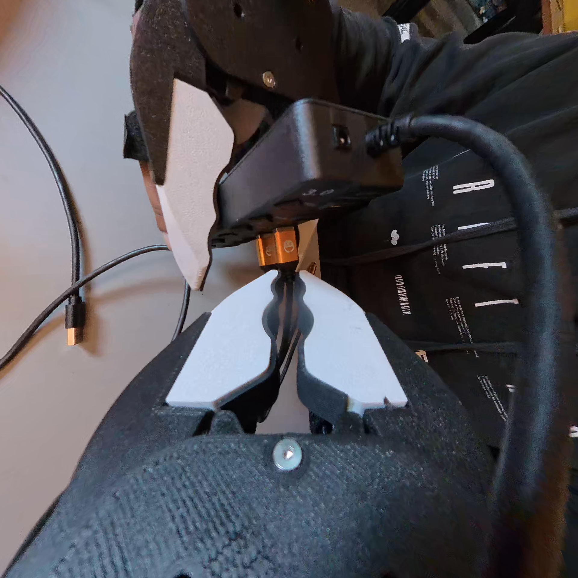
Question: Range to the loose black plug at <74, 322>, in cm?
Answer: 17.7 cm.

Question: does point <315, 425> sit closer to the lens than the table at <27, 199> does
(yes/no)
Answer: No.

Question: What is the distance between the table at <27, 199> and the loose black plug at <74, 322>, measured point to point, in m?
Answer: 0.094 m.

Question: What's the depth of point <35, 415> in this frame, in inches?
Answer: 6.8 in.

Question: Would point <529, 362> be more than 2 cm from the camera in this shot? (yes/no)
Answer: Yes.

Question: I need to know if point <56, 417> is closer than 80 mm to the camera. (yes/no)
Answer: No.

